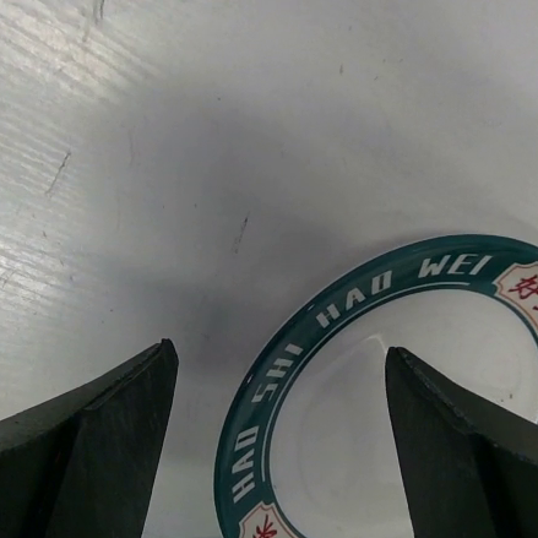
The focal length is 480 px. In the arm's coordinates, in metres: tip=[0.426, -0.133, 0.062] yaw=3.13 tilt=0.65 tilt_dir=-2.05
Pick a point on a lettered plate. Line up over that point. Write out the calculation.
Lettered plate: pixel (494, 311)
Where the gripper would land: (245, 306)
Offset right in the picture ≈ 0.120 m
Offset up in the picture ≈ -0.013 m
Picture right, in the arm's axes = (cos(yaw), sin(yaw)) = (cos(3.13), sin(3.13)) = (-1.000, 0.012)
Picture up, in the arm's axes = (-sin(yaw), cos(yaw)) = (-0.012, -1.000)
Move = offset right × picture right + offset up × picture up = 0.120 × (-1.000, 0.012) + (-0.013) × (-0.012, -1.000) = (-0.120, 0.014) m
New position = tip + move = (0.426, -0.133) + (-0.120, 0.014) = (0.306, -0.119) m
Distance to move = √((-0.120)² + 0.014²) = 0.121 m
Lined up before moving (within 0.02 m)? 0.121 ≥ 0.02, so no
